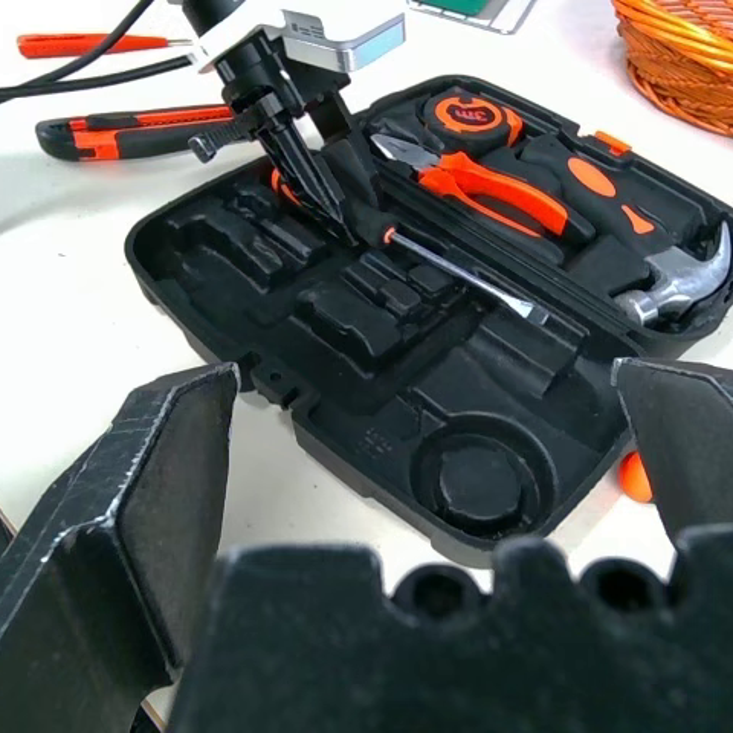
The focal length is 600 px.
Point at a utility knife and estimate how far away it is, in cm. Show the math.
Location: (136, 132)
Edge pixels: (132, 112), (136, 158)
Apparent size = √((136 − 132)² + (158 − 112)²) = 46 px
Physical size ≈ 3.1 cm
Depth = focal length × physical size / apparent size = 600 × 3.1 / 46 = 40.4 cm
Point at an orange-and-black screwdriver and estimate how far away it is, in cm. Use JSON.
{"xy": [460, 274], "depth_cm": 30.5}
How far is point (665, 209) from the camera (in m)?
0.359
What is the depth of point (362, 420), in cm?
25.9
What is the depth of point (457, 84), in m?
0.429
